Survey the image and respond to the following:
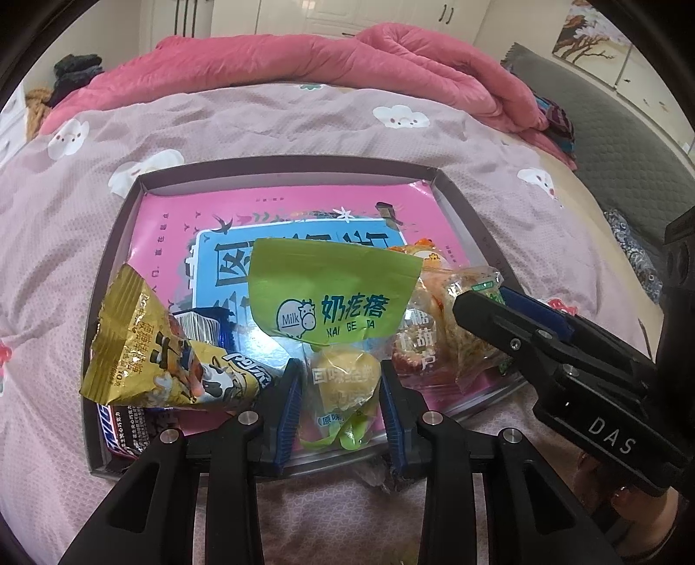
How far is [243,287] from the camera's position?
0.167 meters

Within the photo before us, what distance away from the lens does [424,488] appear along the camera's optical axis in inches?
4.94

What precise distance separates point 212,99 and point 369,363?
0.418 m

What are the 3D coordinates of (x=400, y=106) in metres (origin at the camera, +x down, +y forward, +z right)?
(-0.321, 0.359, 0.098)

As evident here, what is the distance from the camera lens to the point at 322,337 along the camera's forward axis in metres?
0.109

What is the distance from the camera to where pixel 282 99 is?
1.019 ft

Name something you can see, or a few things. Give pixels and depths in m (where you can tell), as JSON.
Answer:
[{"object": "green milk-curd snack packet", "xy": [330, 291], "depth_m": 0.105}, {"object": "shallow dark box", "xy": [461, 204], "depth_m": 0.237}, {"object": "chocolate bar", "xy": [126, 430]}, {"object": "rolled pink quilt", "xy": [304, 61]}, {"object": "gold packet", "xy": [143, 348], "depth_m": 0.063}, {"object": "blue wrapper", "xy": [204, 324], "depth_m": 0.124}]

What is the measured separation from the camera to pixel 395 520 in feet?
0.369

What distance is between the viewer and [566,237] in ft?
0.983

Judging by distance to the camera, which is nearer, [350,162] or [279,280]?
[279,280]

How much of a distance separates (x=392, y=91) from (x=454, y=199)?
495 mm

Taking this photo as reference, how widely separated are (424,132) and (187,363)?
0.412 m

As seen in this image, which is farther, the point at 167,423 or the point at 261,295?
the point at 167,423

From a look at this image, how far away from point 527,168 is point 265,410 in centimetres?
53.4

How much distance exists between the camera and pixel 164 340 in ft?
0.229

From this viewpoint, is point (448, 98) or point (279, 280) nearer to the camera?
point (279, 280)

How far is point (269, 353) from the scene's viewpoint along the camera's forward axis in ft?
0.489

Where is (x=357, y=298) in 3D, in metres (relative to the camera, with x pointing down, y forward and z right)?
(0.000, 0.113, 0.007)
